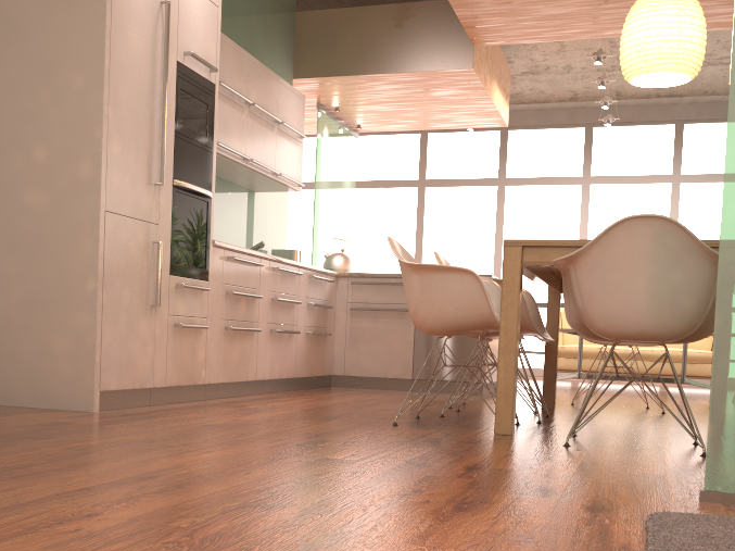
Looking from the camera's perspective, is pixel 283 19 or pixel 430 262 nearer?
pixel 283 19

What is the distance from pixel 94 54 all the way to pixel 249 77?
2.43 metres

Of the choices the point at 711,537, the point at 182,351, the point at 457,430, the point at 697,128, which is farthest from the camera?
the point at 697,128

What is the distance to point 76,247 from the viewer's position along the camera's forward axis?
13.9 ft

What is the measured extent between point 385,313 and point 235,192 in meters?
1.48

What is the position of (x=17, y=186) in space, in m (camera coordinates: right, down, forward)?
(-1.60, -0.41, 4.35)

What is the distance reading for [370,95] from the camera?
357 inches

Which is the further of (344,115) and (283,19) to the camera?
(344,115)

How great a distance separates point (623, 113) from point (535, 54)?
85.3 inches

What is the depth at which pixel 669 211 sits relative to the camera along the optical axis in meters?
11.9

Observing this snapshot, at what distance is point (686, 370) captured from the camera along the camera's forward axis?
9.93 metres

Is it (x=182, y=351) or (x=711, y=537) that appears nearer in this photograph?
(x=711, y=537)

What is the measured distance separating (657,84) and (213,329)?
272cm

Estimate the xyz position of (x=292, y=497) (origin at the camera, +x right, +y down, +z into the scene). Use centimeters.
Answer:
(-17, 51, 216)

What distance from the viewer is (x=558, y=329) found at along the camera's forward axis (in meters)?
5.95

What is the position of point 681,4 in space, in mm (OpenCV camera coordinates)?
(1527, -1308, 5040)

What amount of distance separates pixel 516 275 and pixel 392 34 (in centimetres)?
477

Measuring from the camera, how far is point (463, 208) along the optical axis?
1257 cm

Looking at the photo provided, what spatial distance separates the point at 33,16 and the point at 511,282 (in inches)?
96.3

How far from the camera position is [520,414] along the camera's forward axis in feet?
17.4

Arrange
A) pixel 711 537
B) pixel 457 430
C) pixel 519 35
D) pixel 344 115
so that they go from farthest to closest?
pixel 344 115
pixel 519 35
pixel 457 430
pixel 711 537

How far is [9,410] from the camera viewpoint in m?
4.06

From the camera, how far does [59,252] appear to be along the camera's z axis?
168 inches
